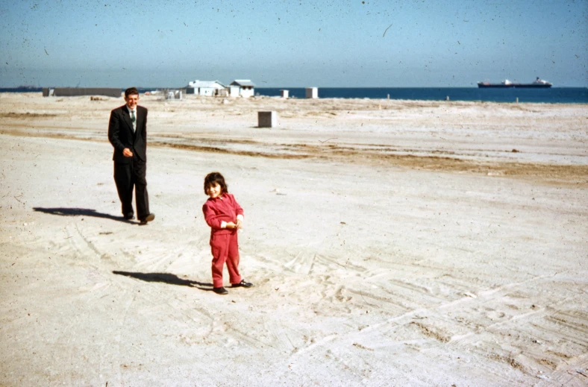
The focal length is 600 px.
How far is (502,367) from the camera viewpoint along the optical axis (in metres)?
4.35

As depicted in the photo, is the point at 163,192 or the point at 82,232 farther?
the point at 163,192

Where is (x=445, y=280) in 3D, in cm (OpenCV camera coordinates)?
(161, 92, 640)

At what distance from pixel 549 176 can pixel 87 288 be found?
11274mm

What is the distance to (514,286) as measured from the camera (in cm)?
620

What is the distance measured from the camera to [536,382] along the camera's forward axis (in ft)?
13.5

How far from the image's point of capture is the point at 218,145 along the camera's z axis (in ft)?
68.1

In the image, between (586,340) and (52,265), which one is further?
(52,265)

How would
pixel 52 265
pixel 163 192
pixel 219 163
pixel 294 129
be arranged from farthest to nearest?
pixel 294 129
pixel 219 163
pixel 163 192
pixel 52 265

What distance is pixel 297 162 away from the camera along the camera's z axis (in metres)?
16.5

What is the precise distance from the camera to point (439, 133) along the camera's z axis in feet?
80.9

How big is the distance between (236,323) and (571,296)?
329 centimetres

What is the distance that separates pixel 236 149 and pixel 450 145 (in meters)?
7.25

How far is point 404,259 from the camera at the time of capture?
23.8 ft

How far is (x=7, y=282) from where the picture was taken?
6262mm

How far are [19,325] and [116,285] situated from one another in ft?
3.95

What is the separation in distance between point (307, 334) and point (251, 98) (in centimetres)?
5973

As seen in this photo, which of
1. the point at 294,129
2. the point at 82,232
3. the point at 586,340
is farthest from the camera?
the point at 294,129

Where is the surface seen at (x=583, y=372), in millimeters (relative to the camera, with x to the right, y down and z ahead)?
(2050, 1269, 4281)

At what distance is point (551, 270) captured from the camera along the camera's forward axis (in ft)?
22.2

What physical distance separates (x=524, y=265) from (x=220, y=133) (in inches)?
786

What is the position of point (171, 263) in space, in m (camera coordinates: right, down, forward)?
(-1.44, 0.82, 7.10)

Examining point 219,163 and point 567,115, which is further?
point 567,115
